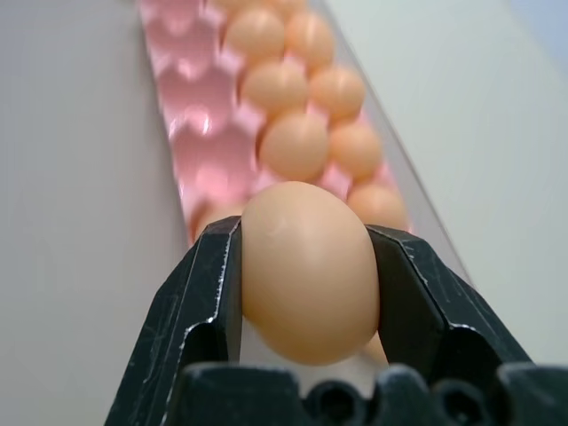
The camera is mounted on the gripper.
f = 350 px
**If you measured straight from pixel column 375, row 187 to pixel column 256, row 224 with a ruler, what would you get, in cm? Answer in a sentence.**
The vector from pixel column 375, row 187 to pixel column 256, row 224 has a length of 13.5 cm.

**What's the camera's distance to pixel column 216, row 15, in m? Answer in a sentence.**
The distance between the lens and pixel column 216, row 15 is 0.244 m.

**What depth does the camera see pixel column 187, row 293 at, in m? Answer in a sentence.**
The distance between the lens and pixel column 187, row 293 is 0.065 m.

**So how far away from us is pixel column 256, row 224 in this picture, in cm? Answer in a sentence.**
The camera sees pixel column 256, row 224 at a depth of 9.1 cm.

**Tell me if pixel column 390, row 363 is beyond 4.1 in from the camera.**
Nope

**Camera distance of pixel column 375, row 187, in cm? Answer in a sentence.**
The camera sees pixel column 375, row 187 at a depth of 20.8 cm.

